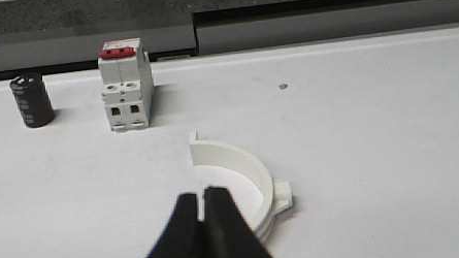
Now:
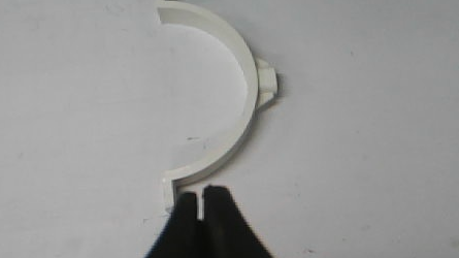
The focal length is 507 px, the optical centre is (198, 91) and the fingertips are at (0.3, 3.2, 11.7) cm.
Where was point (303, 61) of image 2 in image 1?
[317, 186]
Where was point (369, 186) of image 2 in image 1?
out of view
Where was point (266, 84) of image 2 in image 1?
[281, 192]
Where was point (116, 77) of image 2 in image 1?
[150, 201]
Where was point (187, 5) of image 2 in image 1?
[214, 142]
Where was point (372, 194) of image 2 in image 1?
out of view
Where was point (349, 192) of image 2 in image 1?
out of view
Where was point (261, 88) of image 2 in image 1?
[276, 195]
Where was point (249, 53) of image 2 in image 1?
[267, 174]
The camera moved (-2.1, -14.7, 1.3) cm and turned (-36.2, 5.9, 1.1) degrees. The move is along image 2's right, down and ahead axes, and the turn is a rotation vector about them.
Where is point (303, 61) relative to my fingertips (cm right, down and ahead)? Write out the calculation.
Same point in image 1: (317, 186)
Lens distortion: small
Corrected for the turn = (317, 186) rotated by (36.2, -5.9, -1.1) degrees = (268, -153)
Parallax in y = -153 − 61 = -214 px
Pixels from centre = -153 − 91 = -244 px
Depth = (focal length × move down − pixels from centre × move ahead) ÷ parallax = (507 × (-14.7) − (-244) × 1.3) ÷ (-214) = (-7452.9 − (-317.2)) ÷ (-214) = -7135.7 ÷ (-214) = 33.3 cm
Right of the camera = (x − centre x) × depth ÷ focal length = (303 − 198) × 33.3 ÷ 507 = 6.9 cm
Down from the camera = (y − centre y) × depth ÷ focal length = (61 − 91) × 33.3 ÷ 507 = -2.0 cm
Offset = (right, down, depth) − fingertips = (6.9, -2.0, 33.3) − (0.3, 3.2, 11.7) = (6.6, -5.2, 21.6) cm
Would closing now pinch that exact spot? no
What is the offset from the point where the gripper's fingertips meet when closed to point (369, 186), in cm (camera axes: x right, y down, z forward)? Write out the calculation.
Same point in image 1: out of view, so can't triangulate
Depth ≈ 29.8 cm
Right of the camera = (x − centre x) × depth ÷ focal length = (369 − 198) × 29.8 ÷ 507 = 10.1 cm
Down from the camera = (y − centre y) × depth ÷ focal length = (186 − 91) × 29.8 ÷ 507 = 5.6 cm
Offset = (right, down, depth) − fingertips = (10.1, 5.6, 29.8) − (0.3, 3.2, 11.7) = (9.8, 2.4, 18.1) cm
Would closing now pinch that exact spot? no
